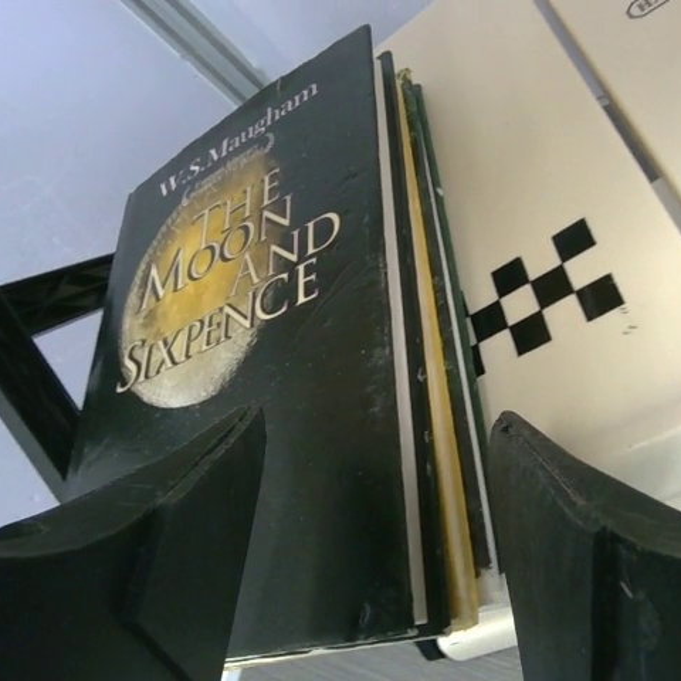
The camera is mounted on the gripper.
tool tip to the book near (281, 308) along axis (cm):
5.2
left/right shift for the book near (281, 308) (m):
left: 0.030
